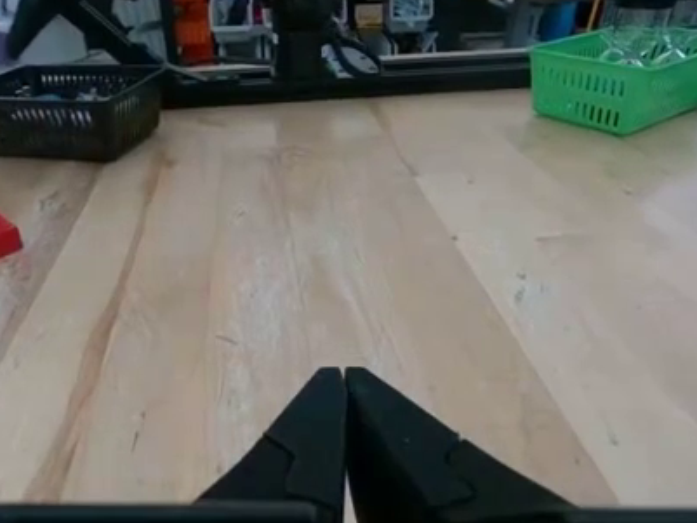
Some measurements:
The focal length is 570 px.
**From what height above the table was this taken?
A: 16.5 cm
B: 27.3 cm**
A

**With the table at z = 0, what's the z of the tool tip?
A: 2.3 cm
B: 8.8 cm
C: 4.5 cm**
B

